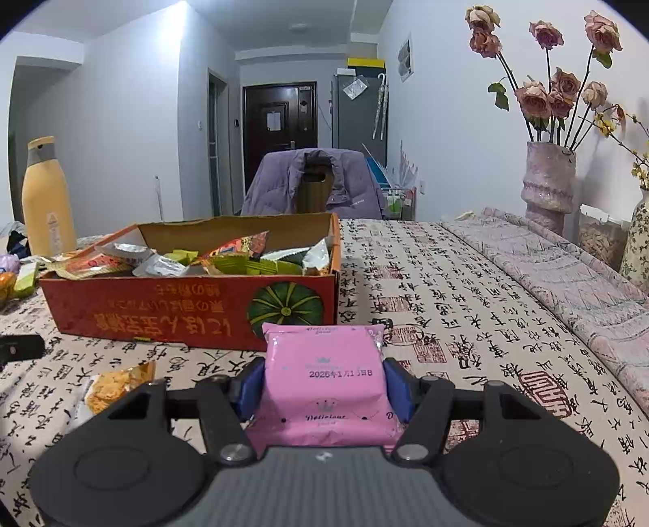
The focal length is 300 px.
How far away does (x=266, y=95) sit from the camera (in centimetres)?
391.7

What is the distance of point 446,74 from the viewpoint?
1.16m

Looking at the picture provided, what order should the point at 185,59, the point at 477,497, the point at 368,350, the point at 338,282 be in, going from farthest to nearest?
1. the point at 185,59
2. the point at 338,282
3. the point at 368,350
4. the point at 477,497

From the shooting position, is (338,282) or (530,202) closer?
(338,282)

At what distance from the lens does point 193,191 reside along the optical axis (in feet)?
9.13

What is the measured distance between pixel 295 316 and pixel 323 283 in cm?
3.4

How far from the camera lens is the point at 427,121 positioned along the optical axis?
156.6cm

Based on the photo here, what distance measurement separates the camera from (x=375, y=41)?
2636mm

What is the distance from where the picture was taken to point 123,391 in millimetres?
166

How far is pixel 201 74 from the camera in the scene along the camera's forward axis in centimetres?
247.3

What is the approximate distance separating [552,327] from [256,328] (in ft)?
1.00

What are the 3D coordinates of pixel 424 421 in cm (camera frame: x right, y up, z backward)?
(2.5, -3.2, -6.8)

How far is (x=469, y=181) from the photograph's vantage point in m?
1.14

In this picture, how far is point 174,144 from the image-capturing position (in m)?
2.28

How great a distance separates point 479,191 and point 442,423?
1242 mm

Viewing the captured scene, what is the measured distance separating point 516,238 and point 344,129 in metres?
2.67

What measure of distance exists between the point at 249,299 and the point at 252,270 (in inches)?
1.19

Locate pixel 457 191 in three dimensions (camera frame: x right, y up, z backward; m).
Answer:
(0.620, 0.477, -1.266)

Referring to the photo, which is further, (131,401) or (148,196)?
(148,196)

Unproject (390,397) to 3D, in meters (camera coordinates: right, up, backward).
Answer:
(0.027, -0.044, -0.119)

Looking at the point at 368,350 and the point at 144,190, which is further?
the point at 144,190

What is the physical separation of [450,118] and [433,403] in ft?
5.15

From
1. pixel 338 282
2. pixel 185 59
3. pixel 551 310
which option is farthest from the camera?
pixel 185 59
